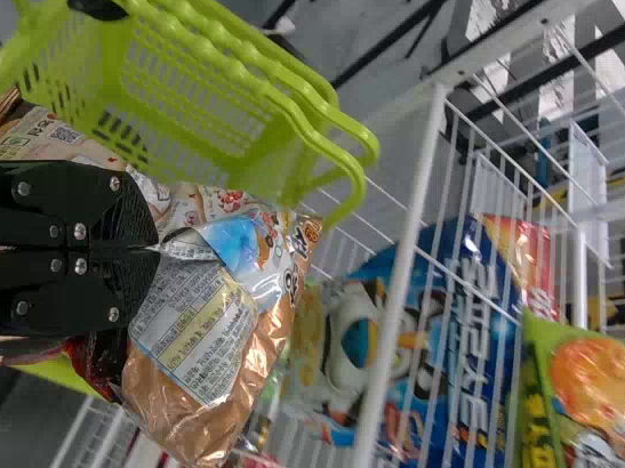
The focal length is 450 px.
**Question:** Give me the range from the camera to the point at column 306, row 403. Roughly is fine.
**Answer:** It's roughly 20 inches from the lens.

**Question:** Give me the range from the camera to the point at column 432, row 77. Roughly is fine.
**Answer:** It's roughly 16 inches from the lens.

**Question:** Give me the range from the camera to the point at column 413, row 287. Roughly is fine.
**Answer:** It's roughly 19 inches from the lens.

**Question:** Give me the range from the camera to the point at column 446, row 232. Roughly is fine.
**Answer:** It's roughly 19 inches from the lens.

